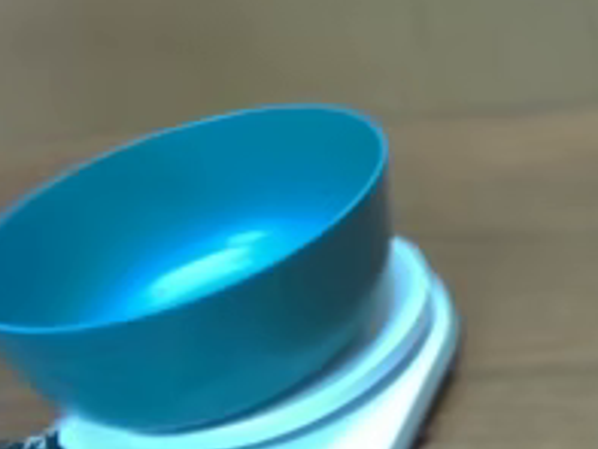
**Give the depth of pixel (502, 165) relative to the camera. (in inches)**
about 23.2 in

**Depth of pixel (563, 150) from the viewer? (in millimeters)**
about 580 mm

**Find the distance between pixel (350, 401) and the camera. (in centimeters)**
about 38.9 cm

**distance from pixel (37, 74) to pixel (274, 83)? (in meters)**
about 0.216 m

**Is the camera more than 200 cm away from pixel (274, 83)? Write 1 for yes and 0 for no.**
0

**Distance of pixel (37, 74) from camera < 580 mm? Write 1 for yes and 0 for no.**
0

